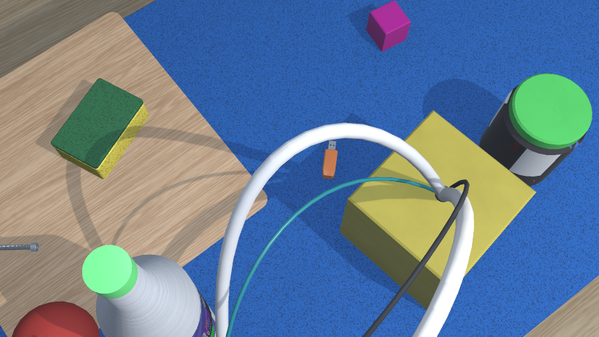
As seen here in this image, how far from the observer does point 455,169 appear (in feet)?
2.061

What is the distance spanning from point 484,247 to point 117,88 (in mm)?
428

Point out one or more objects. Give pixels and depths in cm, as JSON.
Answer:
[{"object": "block", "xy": [388, 25], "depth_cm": 77.5}, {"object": "plug", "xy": [329, 160], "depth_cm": 74.2}, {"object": "jar", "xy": [538, 126], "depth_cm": 64.2}, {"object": "sponge", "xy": [101, 128], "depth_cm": 72.3}]

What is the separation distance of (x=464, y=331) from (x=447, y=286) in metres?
0.316

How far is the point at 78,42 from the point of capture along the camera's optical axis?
808 mm

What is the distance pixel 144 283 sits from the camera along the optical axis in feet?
1.433

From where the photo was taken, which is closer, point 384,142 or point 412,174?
point 384,142

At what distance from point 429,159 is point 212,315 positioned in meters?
0.255

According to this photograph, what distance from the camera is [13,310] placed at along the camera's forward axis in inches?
27.14

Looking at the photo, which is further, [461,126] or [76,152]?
[461,126]

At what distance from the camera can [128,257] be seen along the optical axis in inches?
15.95

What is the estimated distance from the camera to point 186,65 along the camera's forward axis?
31.44 inches

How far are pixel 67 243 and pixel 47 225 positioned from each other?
33mm

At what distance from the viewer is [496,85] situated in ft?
2.603

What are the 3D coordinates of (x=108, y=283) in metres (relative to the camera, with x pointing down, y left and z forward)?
(0.069, 0.115, 0.399)

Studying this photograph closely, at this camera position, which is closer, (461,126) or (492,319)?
(492,319)

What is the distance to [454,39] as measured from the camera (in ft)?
2.678

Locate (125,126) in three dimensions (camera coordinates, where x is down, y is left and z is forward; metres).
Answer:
(-0.046, 0.191, 0.726)
